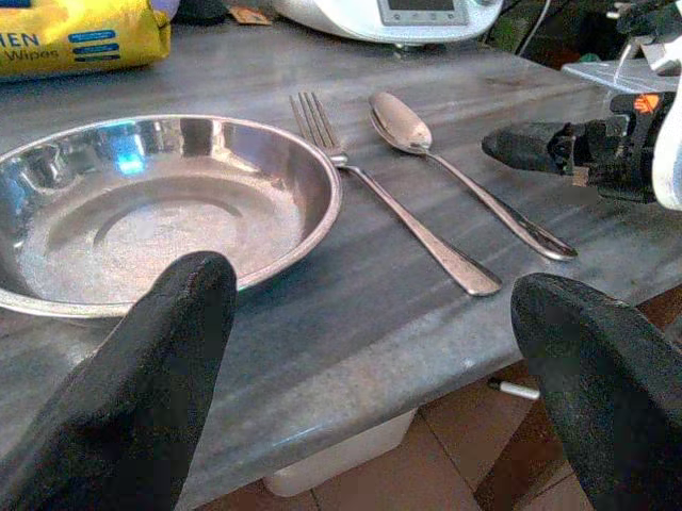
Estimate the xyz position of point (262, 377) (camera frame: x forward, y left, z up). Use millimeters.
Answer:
(152, 28, -44)

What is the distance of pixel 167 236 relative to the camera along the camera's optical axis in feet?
0.67

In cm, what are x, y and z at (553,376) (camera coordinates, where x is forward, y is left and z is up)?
(8.4, -4.1, -2.4)

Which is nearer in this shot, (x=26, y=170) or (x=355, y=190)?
(x=26, y=170)

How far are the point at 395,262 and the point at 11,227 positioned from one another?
0.17 meters

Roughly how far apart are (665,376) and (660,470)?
0.01 meters

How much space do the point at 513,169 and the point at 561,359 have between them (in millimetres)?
236

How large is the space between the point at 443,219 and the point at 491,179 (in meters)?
0.07

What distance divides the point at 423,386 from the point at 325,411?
0.124ft

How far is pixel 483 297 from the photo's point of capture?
19.2 cm

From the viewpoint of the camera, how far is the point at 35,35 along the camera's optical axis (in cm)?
31.2

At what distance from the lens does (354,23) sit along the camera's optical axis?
0.47 m

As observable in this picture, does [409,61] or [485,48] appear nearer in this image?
[409,61]

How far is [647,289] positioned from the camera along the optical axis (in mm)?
209

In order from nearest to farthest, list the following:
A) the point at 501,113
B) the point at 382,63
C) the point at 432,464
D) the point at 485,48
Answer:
1. the point at 501,113
2. the point at 382,63
3. the point at 485,48
4. the point at 432,464

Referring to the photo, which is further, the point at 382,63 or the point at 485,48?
the point at 485,48

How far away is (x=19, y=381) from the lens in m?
0.14

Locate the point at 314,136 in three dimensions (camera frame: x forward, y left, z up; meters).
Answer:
(0.306, 0.020, 0.082)

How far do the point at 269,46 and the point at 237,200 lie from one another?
33.9cm

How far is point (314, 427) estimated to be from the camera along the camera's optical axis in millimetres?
141

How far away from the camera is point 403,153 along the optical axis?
0.30 metres

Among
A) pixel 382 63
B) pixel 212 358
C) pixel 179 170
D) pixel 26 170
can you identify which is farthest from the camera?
pixel 382 63

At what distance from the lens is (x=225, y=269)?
0.10 meters
